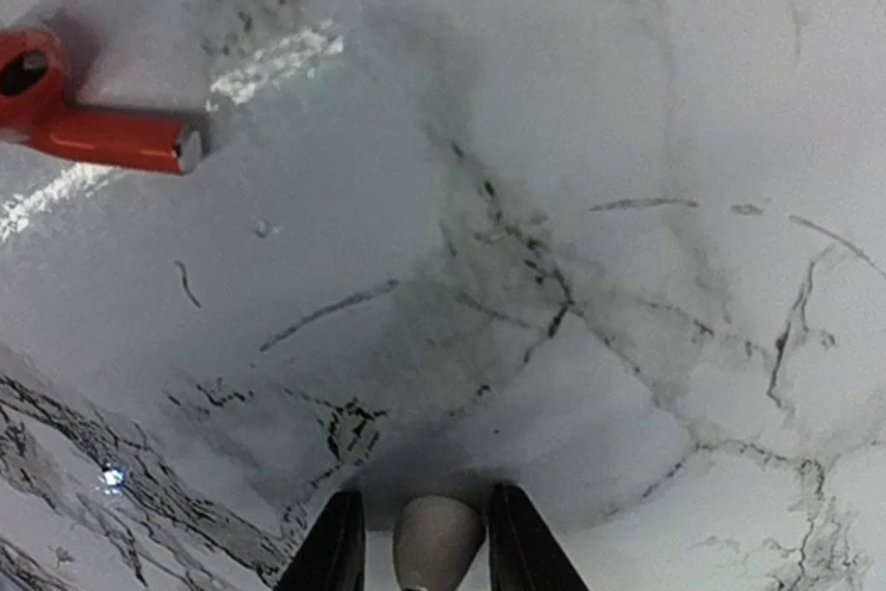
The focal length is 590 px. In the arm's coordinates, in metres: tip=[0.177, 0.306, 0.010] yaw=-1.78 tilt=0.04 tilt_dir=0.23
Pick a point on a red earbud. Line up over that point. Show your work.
Red earbud: at (4, 87)
Where the gripper would land: (428, 517)
Error right in the picture ≈ -0.043 m
Error up in the picture ≈ 0.079 m
Picture right, in the arm's axes = (cos(yaw), sin(yaw)) = (cos(-1.78), sin(-1.78)) = (-0.208, -0.978)
Picture up, in the arm's axes = (-sin(yaw), cos(yaw)) = (0.978, -0.208)
Move = error right × picture right + error up × picture up = -0.043 × (-0.208, -0.978) + 0.079 × (0.978, -0.208) = (0.086, 0.026) m
New position = tip + move = (0.177, 0.306) + (0.086, 0.026) = (0.263, 0.332) m
Length of the move = √(0.086² + 0.026²) = 0.090 m
Lined up before the move (within 0.02 m)? 0.090 ≥ 0.02, so no
